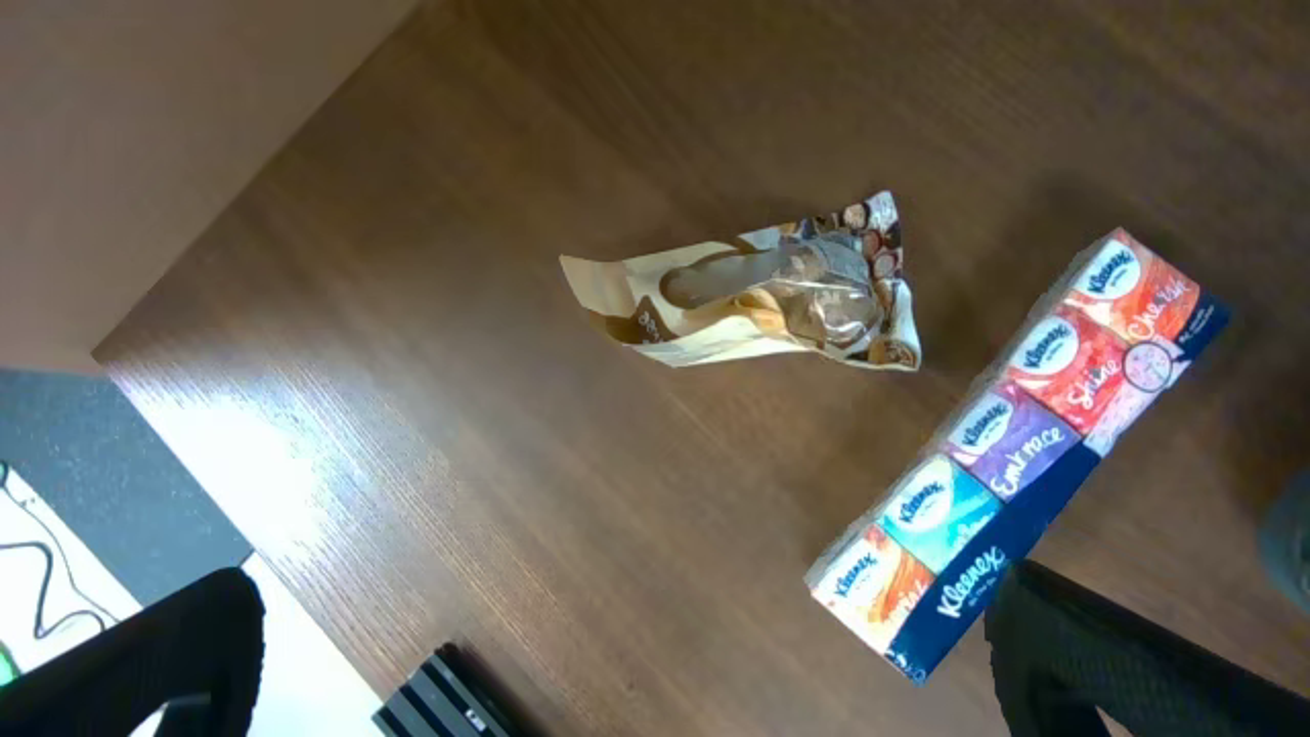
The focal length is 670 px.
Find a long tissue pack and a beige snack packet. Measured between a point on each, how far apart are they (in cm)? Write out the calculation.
Long tissue pack: pixel (1126, 320), depth ≈ 35.6 cm
Beige snack packet: pixel (799, 287), depth ≈ 39.0 cm
Offset across the image ≈ 17.2 cm
Depth offset = 39.0 - 35.6 = 3.4 cm
Distance = √(offset across the image² + depth offset²) = √(17.2² + 3.4²) = 17.5 cm
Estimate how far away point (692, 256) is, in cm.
44.3
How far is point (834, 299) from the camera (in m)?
0.386
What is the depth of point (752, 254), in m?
0.441
